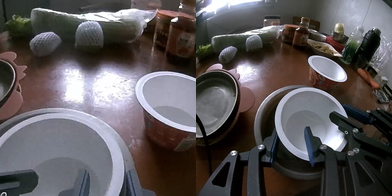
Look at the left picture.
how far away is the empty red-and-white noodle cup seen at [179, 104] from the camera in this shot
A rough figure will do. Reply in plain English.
It's 242mm away.
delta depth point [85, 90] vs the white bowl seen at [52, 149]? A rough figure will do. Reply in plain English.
Estimated 123mm.
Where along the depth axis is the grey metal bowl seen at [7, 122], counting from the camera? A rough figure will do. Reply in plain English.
About 173mm.
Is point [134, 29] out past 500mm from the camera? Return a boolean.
False
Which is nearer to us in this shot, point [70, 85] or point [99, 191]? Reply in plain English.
Point [99, 191], by the look of it.
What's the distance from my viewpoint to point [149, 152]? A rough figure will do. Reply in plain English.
Roughly 196mm from the viewpoint.
